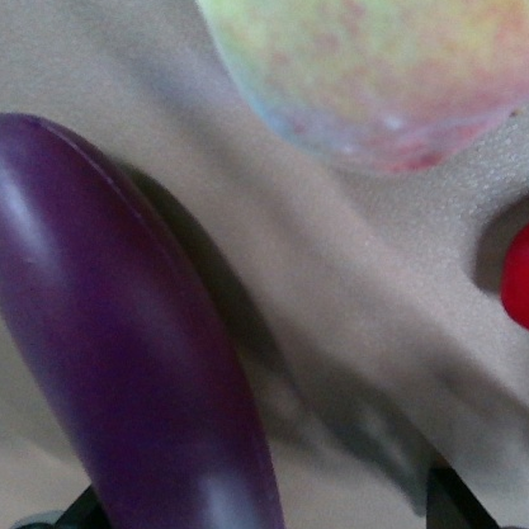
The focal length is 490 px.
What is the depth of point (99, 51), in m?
0.106
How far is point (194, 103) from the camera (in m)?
0.108
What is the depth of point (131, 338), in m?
0.099
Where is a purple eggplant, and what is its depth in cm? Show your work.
Location: (124, 360)
Edges: (49, 405), (218, 318)
Span in the image = sqrt((218 - 49)^2 + (405 - 318)^2) = 190 px
Actual span: about 4.1 cm
Depth = focal length * actual span / span in the image = 490 * 4.1 / 190 = 10.6 cm
